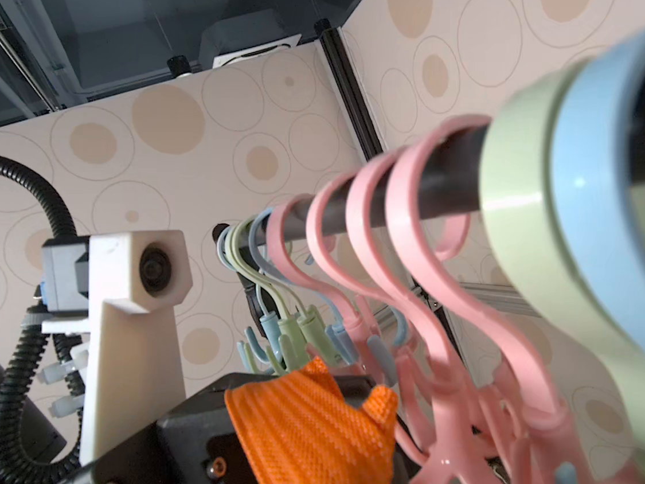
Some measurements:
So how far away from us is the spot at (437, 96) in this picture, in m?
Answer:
0.583 m.
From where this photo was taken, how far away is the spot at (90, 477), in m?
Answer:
0.132 m.
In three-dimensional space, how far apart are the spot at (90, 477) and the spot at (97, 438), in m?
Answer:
0.031 m.
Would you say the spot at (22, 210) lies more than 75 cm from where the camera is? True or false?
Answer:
False.
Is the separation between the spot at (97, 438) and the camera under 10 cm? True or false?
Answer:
False.
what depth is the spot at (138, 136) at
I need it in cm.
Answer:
64.9 cm.
